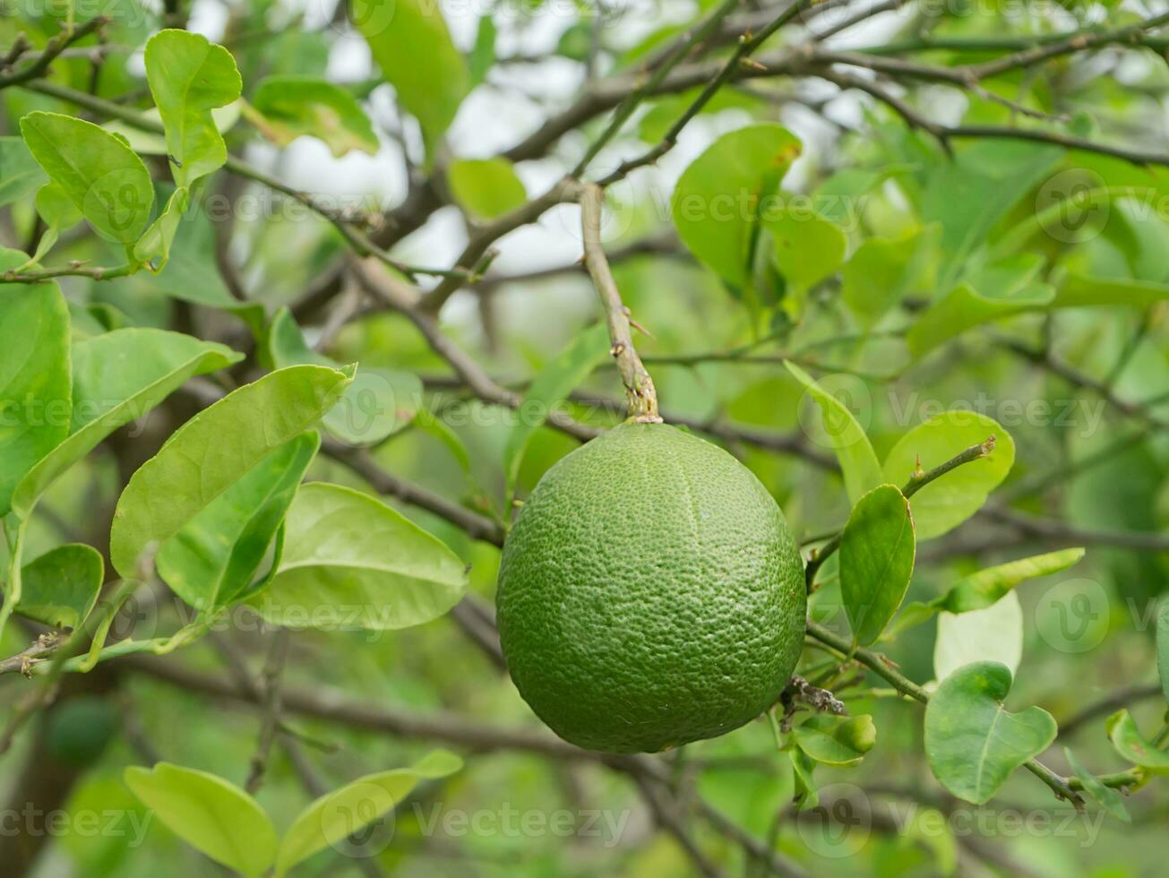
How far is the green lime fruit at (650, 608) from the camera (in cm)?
52.6
